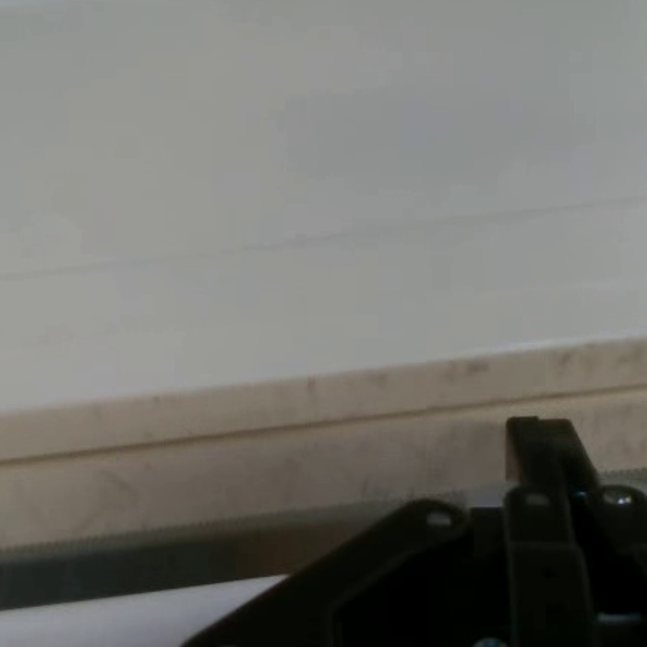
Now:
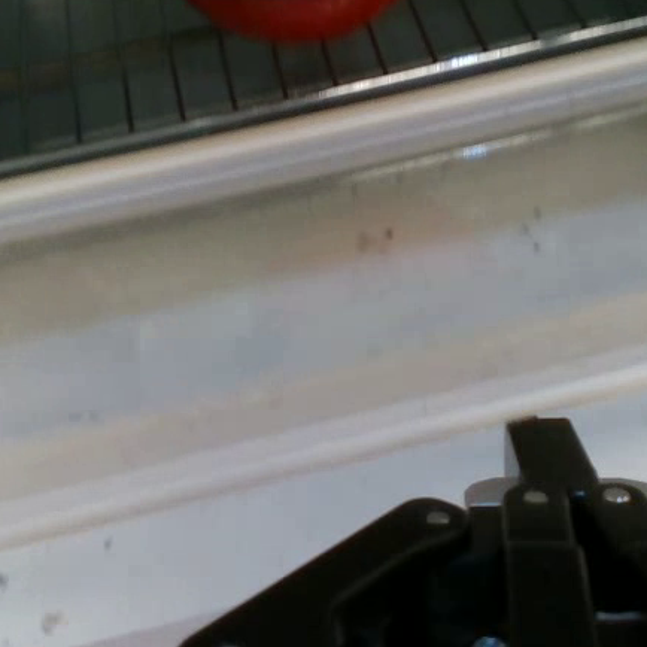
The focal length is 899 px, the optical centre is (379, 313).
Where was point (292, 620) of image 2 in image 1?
on the gripper
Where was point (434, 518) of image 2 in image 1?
on the gripper
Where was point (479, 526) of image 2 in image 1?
on the gripper
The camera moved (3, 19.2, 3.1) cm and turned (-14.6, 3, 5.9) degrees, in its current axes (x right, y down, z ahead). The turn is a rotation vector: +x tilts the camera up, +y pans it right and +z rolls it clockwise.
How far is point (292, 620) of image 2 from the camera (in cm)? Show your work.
Match in image 1: it moves with the camera, so can't triangulate
Estimated depth ≈ 10.9 cm
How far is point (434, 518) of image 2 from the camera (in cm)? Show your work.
Match in image 1: it moves with the camera, so can't triangulate
Estimated depth ≈ 13.2 cm
